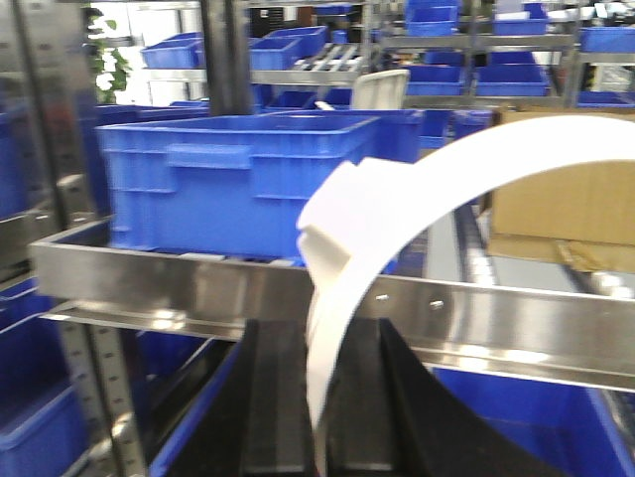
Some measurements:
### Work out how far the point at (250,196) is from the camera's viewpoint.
I'd estimate 23.2 in.

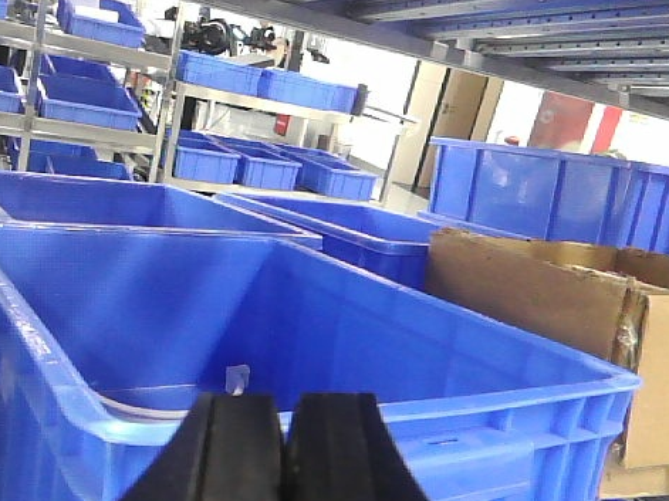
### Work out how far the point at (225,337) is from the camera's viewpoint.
I'd estimate 28.5 in.

